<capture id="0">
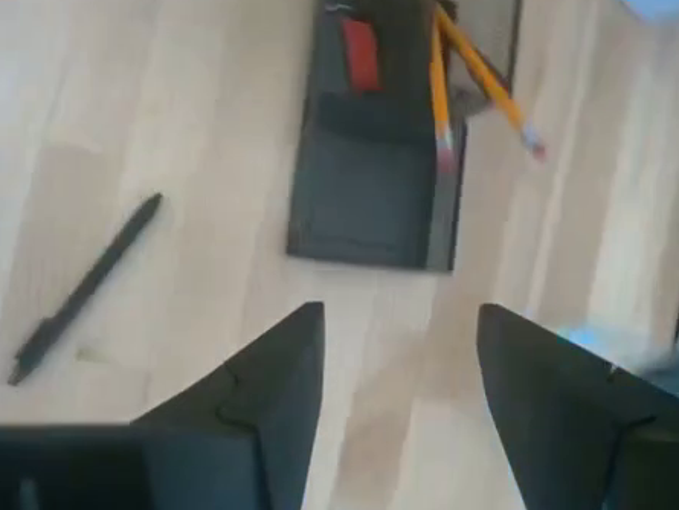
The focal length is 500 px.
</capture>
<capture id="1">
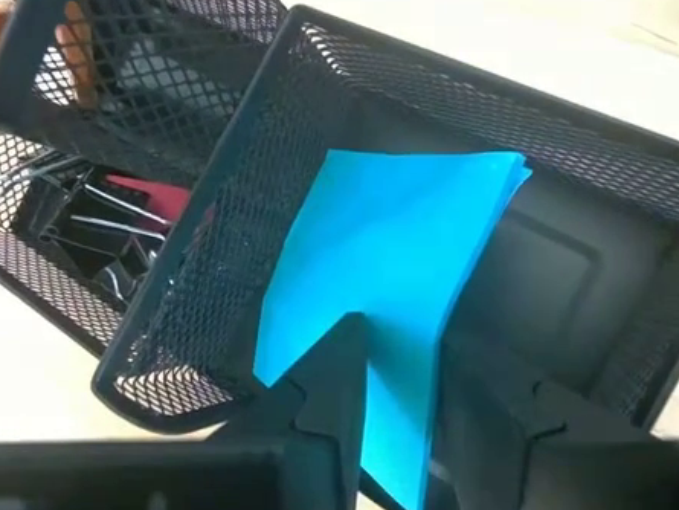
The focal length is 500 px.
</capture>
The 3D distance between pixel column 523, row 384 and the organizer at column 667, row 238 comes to 8.5 centimeters.
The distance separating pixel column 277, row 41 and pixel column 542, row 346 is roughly 10.5 centimeters.
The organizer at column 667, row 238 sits 12.6 centimeters from the camera.
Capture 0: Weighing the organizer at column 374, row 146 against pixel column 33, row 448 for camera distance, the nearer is pixel column 33, row 448.
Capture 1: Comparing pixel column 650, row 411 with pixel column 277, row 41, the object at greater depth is pixel column 277, row 41.
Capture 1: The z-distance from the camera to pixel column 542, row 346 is 13.4 centimeters.
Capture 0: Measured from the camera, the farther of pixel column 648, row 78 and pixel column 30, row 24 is pixel column 648, row 78.
